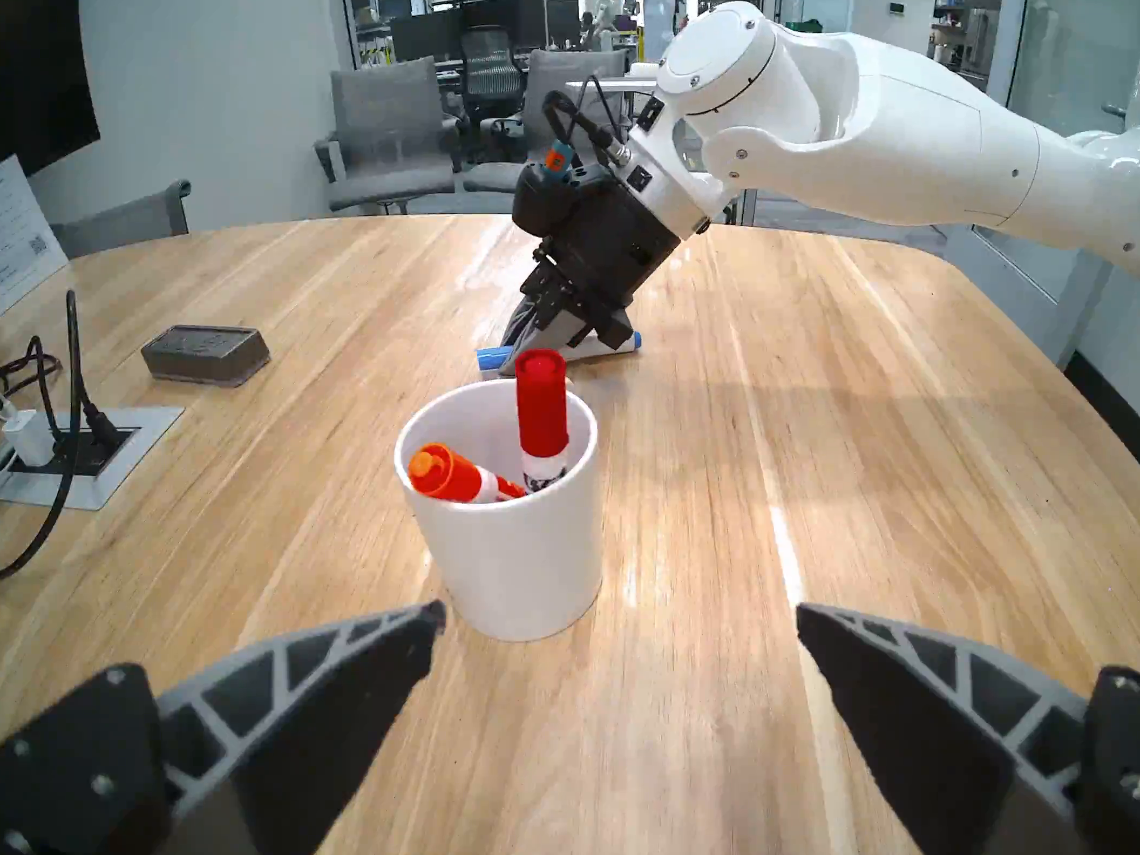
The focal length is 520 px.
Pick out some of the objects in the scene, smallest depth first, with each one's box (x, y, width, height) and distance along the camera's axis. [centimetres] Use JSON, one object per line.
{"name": "red marker", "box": [515, 349, 53, 143], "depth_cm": 16.9}
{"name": "orange marker", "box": [408, 443, 118, 60], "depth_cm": 18.8}
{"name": "white cup", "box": [394, 379, 208, 262], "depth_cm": 21.2}
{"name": "black cable", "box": [542, 90, 74, 61], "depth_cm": 29.1}
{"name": "gray office chair", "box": [464, 50, 163, 143], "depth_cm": 191.5}
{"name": "gray office chair", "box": [315, 57, 143, 157], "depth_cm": 199.7}
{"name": "black monitor", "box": [390, 10, 69, 51], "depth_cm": 338.0}

